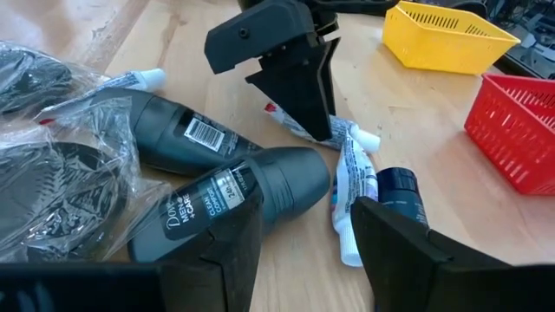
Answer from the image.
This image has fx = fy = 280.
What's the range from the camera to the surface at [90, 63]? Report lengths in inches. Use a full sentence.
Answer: The z-distance from the camera to the surface at [90, 63] is 10.2 in.
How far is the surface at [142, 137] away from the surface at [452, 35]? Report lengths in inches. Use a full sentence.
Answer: The real-world distance between the surface at [142, 137] and the surface at [452, 35] is approximately 14.8 in.
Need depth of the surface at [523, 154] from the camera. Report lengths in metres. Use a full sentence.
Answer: The depth of the surface at [523, 154] is 0.219 m.
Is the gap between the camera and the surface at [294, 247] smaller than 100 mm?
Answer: no
